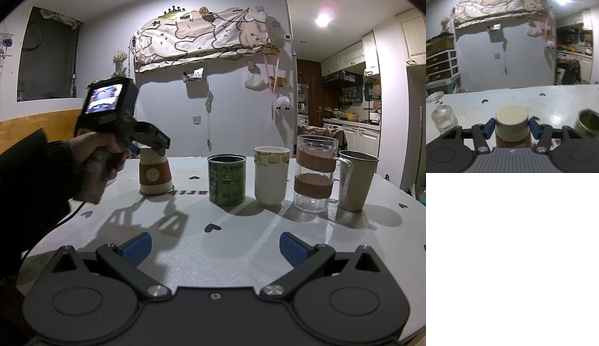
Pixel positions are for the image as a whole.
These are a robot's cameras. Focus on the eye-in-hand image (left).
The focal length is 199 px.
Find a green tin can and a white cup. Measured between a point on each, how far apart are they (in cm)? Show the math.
Green tin can: at (227, 180), depth ≈ 34.4 cm
White cup: at (271, 176), depth ≈ 32.6 cm
Gap in the image plane ≈ 7.5 cm
Depth gap = 34.4 - 32.6 = 1.8 cm
Total distance = √(gap in the image plane² + depth gap²) = √(7.5² + 1.8²) = 7.7 cm
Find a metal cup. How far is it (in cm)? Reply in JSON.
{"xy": [357, 181], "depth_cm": 27.7}
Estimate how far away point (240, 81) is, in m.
1.15
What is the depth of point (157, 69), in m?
1.17
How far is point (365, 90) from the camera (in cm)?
203.1
